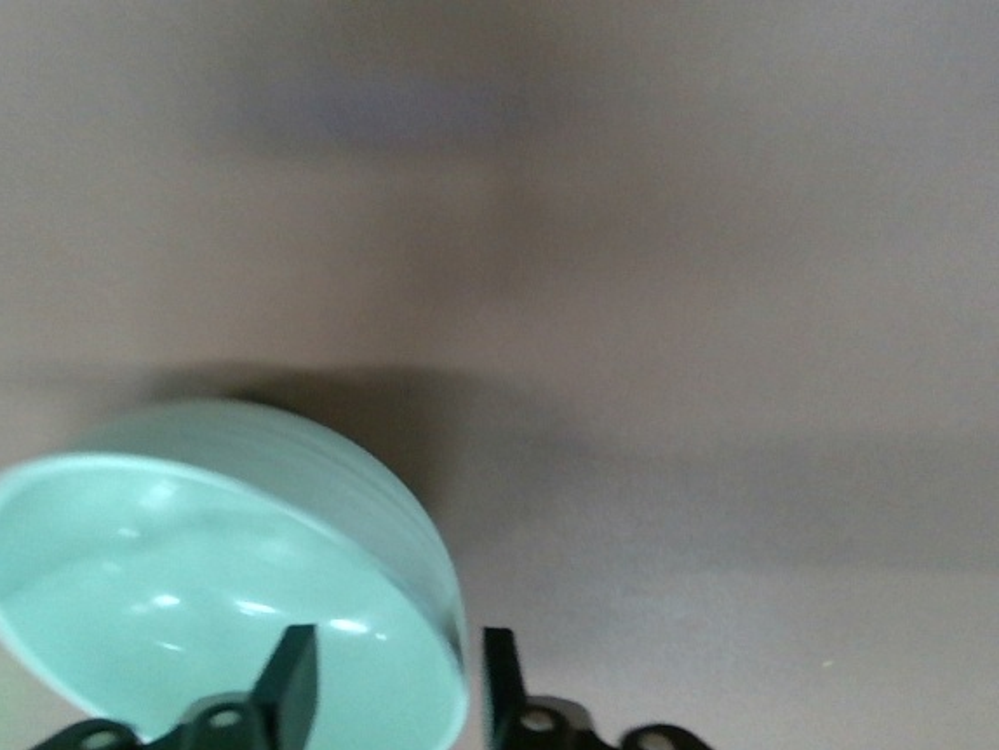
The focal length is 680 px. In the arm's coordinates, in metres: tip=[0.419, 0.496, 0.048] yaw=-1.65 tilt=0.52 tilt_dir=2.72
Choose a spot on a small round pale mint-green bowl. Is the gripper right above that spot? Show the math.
Small round pale mint-green bowl: at (141, 561)
Where the gripper would land: (443, 512)
Error right in the picture ~ -0.092 m
Error up in the picture ~ -0.014 m
Picture right, in the arm's axes = (cos(yaw), sin(yaw)) = (cos(-1.65), sin(-1.65)) = (-0.079, -0.997)
Picture up, in the arm's axes = (-sin(yaw), cos(yaw)) = (0.997, -0.079)
Move = error right * picture right + error up * picture up = -0.092 * (-0.079, -0.997) + (-0.014) * (0.997, -0.079) = (-0.007, 0.093) m
Target = tip + move = (0.419, 0.496) + (-0.007, 0.093) = (0.412, 0.589) m
Distance to move = sqrt((-0.007)**2 + 0.093**2) = 0.093 m
Lined up (within 0.02 m)? 0.093 >= 0.02, so no
